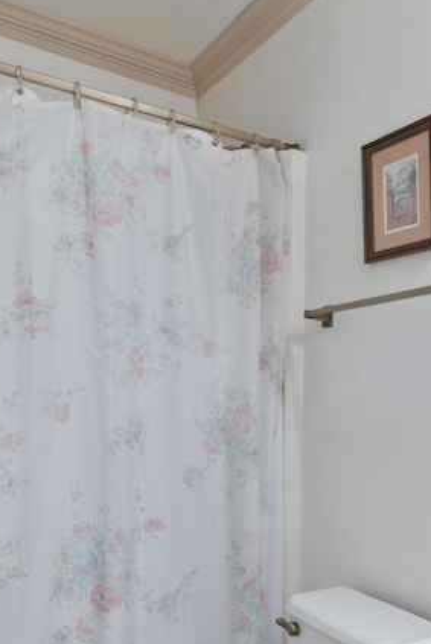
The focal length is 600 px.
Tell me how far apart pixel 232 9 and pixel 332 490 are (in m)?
1.48

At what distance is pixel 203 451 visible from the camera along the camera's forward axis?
1598 millimetres

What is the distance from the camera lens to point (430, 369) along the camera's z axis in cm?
126

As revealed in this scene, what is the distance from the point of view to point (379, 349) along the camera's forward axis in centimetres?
142

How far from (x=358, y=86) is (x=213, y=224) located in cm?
51

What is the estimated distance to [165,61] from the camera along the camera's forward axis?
230 centimetres

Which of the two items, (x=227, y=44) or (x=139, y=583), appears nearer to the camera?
(x=139, y=583)

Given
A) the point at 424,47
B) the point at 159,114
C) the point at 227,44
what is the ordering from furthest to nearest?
the point at 227,44, the point at 159,114, the point at 424,47

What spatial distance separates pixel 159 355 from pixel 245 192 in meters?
0.53

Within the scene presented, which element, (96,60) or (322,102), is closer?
(322,102)

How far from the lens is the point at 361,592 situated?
4.47 ft

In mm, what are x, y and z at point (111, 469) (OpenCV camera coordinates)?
(-248, 374, 1491)

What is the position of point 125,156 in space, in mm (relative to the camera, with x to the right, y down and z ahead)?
(-210, -398, 1617)

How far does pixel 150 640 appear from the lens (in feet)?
4.83

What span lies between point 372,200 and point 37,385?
0.91 m

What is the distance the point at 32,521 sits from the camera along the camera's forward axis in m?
1.41

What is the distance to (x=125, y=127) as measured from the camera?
1.62m

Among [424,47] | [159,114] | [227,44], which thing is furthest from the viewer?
[227,44]

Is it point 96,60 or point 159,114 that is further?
point 96,60

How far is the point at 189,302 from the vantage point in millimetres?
1641

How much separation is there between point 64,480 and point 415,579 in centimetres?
85

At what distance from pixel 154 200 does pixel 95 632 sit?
1.09 metres

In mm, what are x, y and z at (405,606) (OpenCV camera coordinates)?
(431, 647, 1240)
